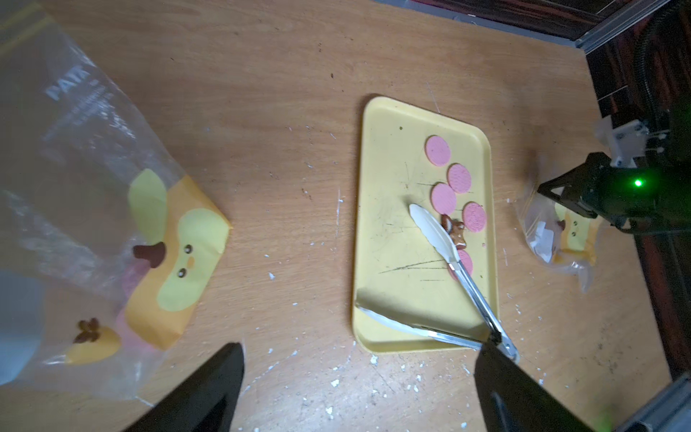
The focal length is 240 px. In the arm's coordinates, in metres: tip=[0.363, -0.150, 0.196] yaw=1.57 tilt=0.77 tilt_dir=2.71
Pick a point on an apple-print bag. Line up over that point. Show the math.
Apple-print bag: at (113, 269)
Going straight down, the gripper lands at: (288, 304)
Gap right in the picture ≈ -0.127 m
Gap up in the picture ≈ 0.033 m
Picture right, in the arm's axes = (cos(yaw), sin(yaw)) = (cos(1.57), sin(1.57)) = (0.001, 1.000)
Picture up, in the arm's axes = (-sin(yaw), cos(yaw)) = (-1.000, 0.001)
Move = gap right * picture right + gap up * picture up = -0.127 * (0.001, 1.000) + 0.033 * (-1.000, 0.001) = (-0.033, -0.127) m
Goal = tip + move = (0.363, -0.150) + (-0.033, -0.127) = (0.330, -0.277) m
Distance to move = sqrt((-0.033)^2 + (-0.127)^2) = 0.131 m
Lined up already (within 0.02 m)? 0.131 >= 0.02, so no
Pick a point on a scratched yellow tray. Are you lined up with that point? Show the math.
Scratched yellow tray: at (404, 284)
Going straight down, the gripper lands at: (288, 304)
Gap right in the picture ≈ 0.146 m
Gap up in the picture ≈ 0.019 m
Picture right, in the arm's axes = (cos(yaw), sin(yaw)) = (cos(1.57), sin(1.57)) = (0.001, 1.000)
Picture up, in the arm's axes = (-sin(yaw), cos(yaw)) = (-1.000, 0.001)
Move = gap right * picture right + gap up * picture up = 0.146 * (0.001, 1.000) + 0.019 * (-1.000, 0.001) = (-0.019, 0.146) m
Goal = tip + move = (0.363, -0.150) + (-0.019, 0.146) = (0.344, -0.004) m
Distance to move = sqrt((-0.019)^2 + 0.146^2) = 0.147 m
Lined up (within 0.02 m)? 0.147 >= 0.02, so no
